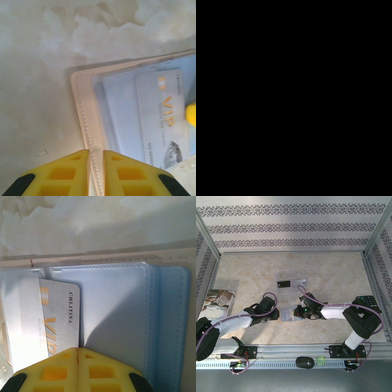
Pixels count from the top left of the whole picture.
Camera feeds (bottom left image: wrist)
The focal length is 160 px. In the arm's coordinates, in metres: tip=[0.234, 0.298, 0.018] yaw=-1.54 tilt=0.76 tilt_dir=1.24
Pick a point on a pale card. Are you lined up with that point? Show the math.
Pale card: pixel (57, 314)
Going straight down, the gripper lands at: (85, 351)
Gap right in the image ~ -0.014 m
Gap up in the image ~ 0.023 m
Image right, in the arm's axes = (cos(yaw), sin(yaw)) = (cos(-1.54), sin(-1.54)) = (0.031, -1.000)
Image up, in the arm's axes = (-sin(yaw), cos(yaw)) = (1.000, 0.031)
Move = gap right * image right + gap up * image up = -0.014 * (0.031, -1.000) + 0.023 * (1.000, 0.031) = (0.023, 0.015) m
Target = tip + move = (0.234, 0.298) + (0.023, 0.015) = (0.257, 0.313) m
Distance to move = sqrt(0.023**2 + 0.015**2) = 0.027 m
Lined up (within 0.02 m)? 0.027 >= 0.02, so no
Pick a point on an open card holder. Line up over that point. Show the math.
Open card holder: pixel (174, 319)
Going straight down, the gripper lands at: (85, 351)
Gap right in the image ~ 0.045 m
Gap up in the image ~ 0.033 m
Image right, in the arm's axes = (cos(yaw), sin(yaw)) = (cos(-1.54), sin(-1.54)) = (0.031, -1.000)
Image up, in the arm's axes = (-sin(yaw), cos(yaw)) = (1.000, 0.031)
Move = gap right * image right + gap up * image up = 0.045 * (0.031, -1.000) + 0.033 * (1.000, 0.031) = (0.034, -0.044) m
Target = tip + move = (0.234, 0.298) + (0.034, -0.044) = (0.268, 0.254) m
Distance to move = sqrt(0.034**2 + (-0.044)**2) = 0.056 m
Lined up already (within 0.02 m)? 0.056 >= 0.02, so no
